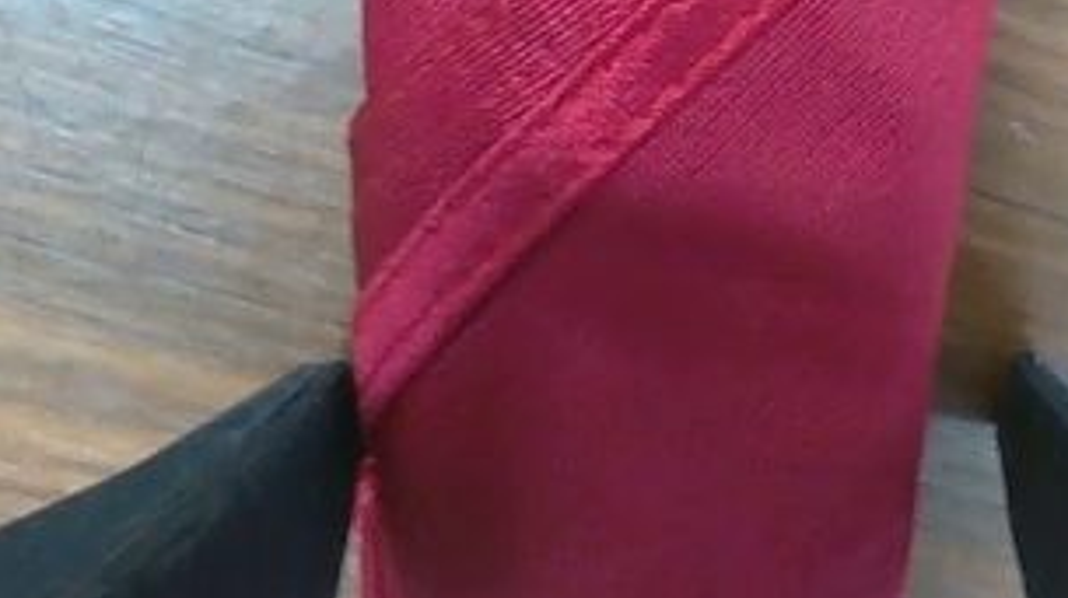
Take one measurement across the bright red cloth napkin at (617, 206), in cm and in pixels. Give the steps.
True size ≈ 5.3 cm
Edge pixels: (358, 206), (957, 206)
Size in pixels = 957 − 358 = 599 px
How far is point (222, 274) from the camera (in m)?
0.151
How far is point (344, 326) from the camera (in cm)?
15.3
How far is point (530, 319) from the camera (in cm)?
12.1
